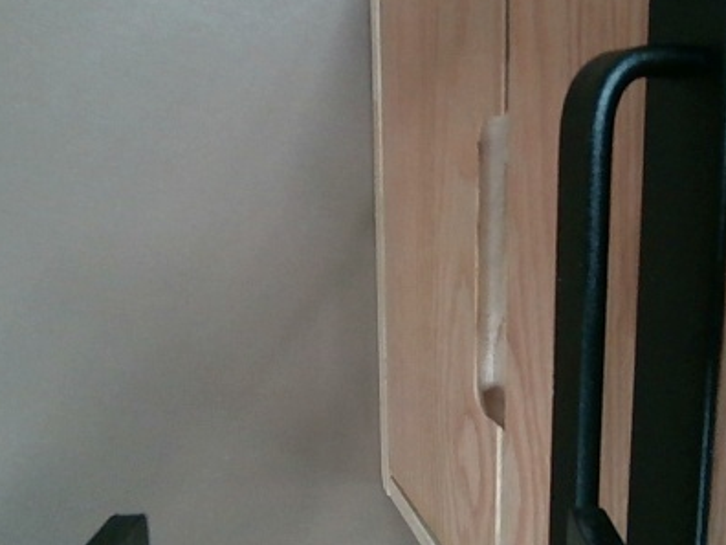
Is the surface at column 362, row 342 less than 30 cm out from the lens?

no

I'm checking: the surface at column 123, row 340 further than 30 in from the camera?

no

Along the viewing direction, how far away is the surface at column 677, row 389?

~16.9 cm

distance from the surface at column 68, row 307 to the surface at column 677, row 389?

~30.9 cm

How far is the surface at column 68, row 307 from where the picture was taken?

~37.7 cm

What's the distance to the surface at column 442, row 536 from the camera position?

~34.1 cm

